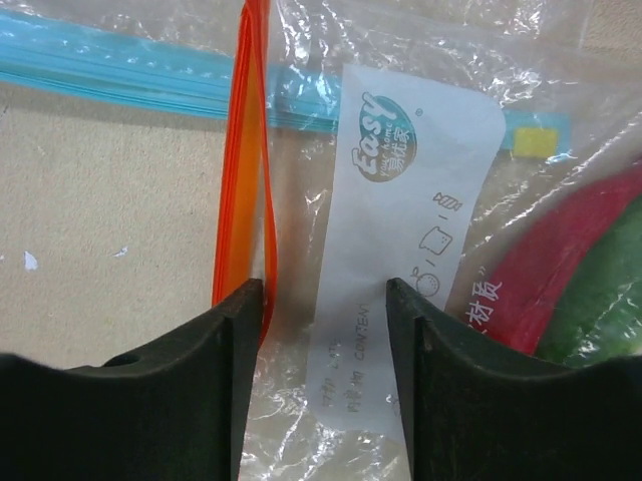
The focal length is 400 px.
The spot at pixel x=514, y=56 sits 5.2 inches from the camera.
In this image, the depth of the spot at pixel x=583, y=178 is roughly 5.6 inches.
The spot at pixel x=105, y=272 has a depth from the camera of 6.0 inches.
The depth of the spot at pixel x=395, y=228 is 5.5 inches.
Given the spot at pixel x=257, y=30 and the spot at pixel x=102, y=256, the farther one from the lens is the spot at pixel x=102, y=256.
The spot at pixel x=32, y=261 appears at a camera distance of 6.0 inches.
